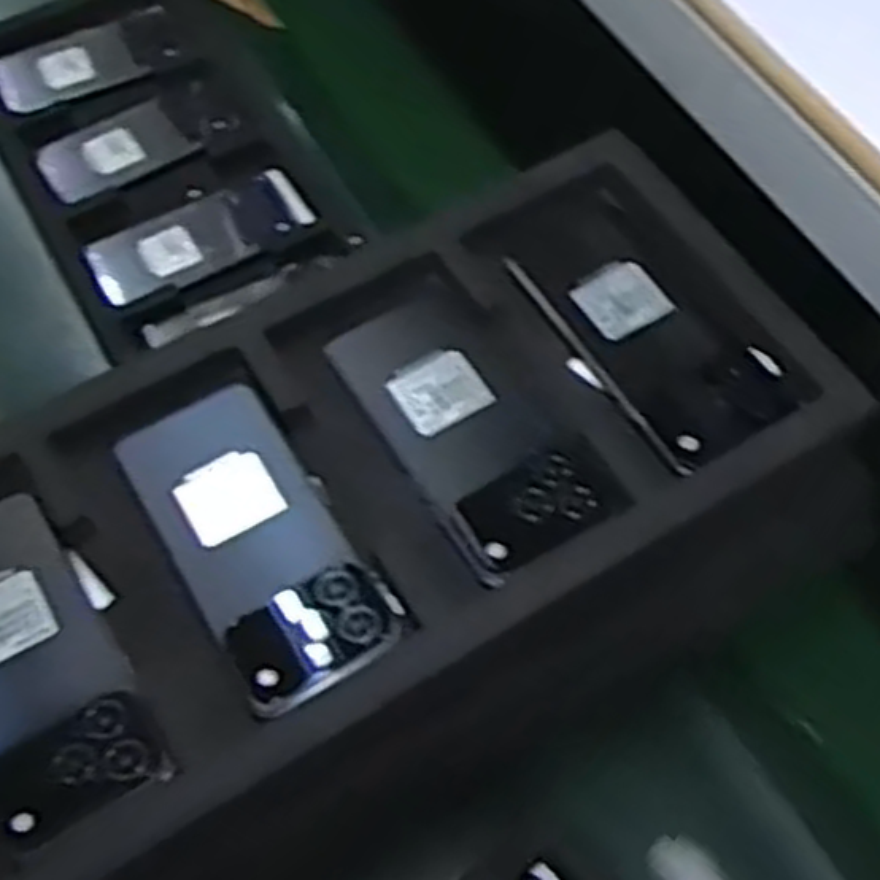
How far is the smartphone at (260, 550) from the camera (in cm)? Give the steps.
Opposite edges: (187, 405), (338, 681)
Real span across the view ≈ 14.4 cm
Apparent span = √((338 - 187)² + (681 - 405)²) = 315 px
Focal length ≈ 1190 px
Distance = focal length × real span / apparent span = 1190 × 14.4 / 315 = 54.4 cm
